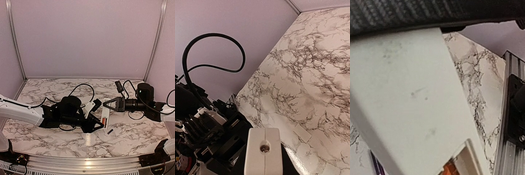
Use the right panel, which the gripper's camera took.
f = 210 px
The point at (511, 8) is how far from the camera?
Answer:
About 66 millimeters
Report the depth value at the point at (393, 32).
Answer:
About 53 millimeters
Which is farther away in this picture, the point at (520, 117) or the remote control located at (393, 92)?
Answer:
The point at (520, 117)
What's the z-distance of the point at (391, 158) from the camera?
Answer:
About 56 millimeters
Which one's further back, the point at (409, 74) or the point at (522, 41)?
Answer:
The point at (522, 41)
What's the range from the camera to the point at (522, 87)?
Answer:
About 395 millimeters
